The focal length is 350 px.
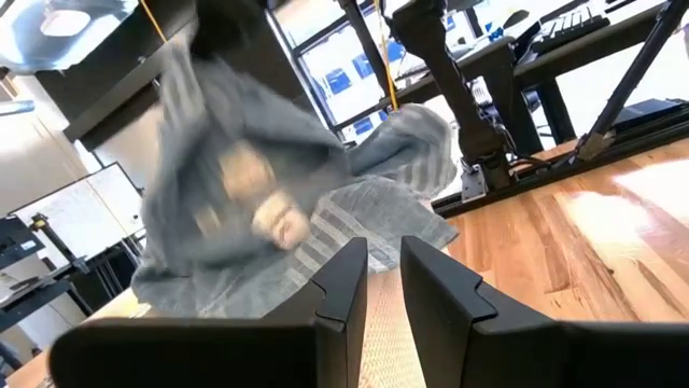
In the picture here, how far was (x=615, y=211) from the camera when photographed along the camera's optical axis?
1.675ft

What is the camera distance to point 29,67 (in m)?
3.092

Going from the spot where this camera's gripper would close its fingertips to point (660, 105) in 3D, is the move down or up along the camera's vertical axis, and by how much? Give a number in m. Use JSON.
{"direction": "up", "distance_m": 0.199}

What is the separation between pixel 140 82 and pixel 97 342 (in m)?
4.030

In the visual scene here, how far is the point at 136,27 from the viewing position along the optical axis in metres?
3.204

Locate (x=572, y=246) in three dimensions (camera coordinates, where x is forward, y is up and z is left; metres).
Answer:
(0.490, -0.069, -0.318)

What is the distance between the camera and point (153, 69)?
3.301m

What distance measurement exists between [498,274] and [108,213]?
3.994 meters

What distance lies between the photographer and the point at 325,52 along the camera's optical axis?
322.6cm

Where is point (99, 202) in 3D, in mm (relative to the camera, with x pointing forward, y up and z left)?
(3476, -46, 2500)

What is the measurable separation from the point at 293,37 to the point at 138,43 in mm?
1466

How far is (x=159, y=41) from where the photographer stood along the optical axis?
3224mm

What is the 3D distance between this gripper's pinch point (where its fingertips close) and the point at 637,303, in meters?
0.400

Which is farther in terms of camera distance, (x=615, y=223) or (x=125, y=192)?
(x=125, y=192)

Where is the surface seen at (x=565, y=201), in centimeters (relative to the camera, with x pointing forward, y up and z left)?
(60.0, -0.6, -37.8)

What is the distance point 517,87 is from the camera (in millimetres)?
908

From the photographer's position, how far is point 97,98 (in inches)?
135.97

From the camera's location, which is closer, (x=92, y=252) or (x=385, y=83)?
(x=385, y=83)

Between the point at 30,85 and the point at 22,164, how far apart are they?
32.88 inches

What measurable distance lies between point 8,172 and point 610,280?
4421 millimetres

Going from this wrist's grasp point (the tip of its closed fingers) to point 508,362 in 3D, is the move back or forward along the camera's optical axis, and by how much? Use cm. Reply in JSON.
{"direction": "back", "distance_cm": 6.3}

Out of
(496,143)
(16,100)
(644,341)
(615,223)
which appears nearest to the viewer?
(644,341)

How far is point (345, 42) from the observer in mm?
3183

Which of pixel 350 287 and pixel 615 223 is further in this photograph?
pixel 615 223

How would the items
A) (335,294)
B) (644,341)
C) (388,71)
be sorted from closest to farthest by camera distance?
1. (644,341)
2. (335,294)
3. (388,71)

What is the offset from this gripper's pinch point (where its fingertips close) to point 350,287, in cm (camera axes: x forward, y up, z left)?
(-3.8, 0.1, 1.0)

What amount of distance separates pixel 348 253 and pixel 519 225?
0.594 metres
